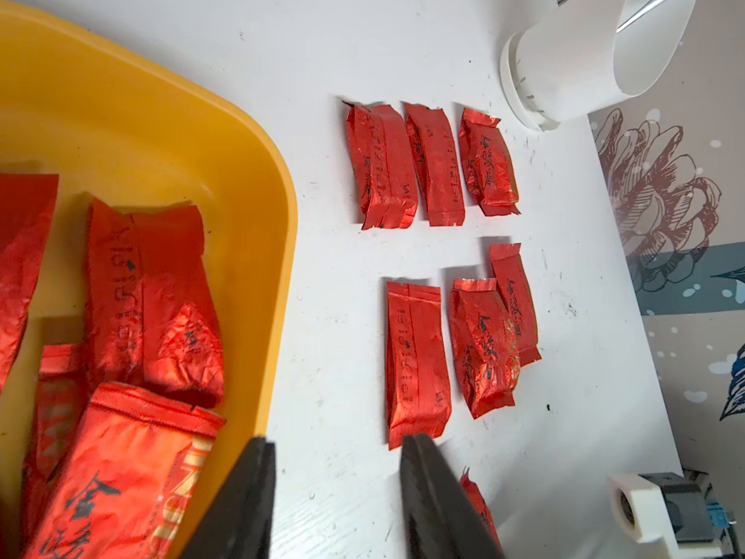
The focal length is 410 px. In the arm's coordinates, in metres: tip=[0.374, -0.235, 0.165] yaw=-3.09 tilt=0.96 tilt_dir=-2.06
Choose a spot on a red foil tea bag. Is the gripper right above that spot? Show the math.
Red foil tea bag: pixel (100, 544)
Spot straight below the gripper: (198, 408)
Gap right in the image ≈ -0.029 m
Gap up in the image ≈ -0.043 m
Image right, in the arm's axes = (cos(yaw), sin(yaw)) = (cos(-3.09), sin(-3.09)) = (-0.999, -0.052)
Image up, in the arm's axes = (-sin(yaw), cos(yaw)) = (0.052, -0.999)
Move = gap right × image right + gap up × image up = -0.029 × (-0.999, -0.052) + (-0.043) × (0.052, -0.999) = (0.027, 0.044) m
New position = tip + move = (0.374, -0.235) + (0.027, 0.044) = (0.401, -0.191) m
Distance to move = √(0.027² + 0.044²) = 0.052 m
Lined up (within 0.02 m)? 0.052 ≥ 0.02, so no
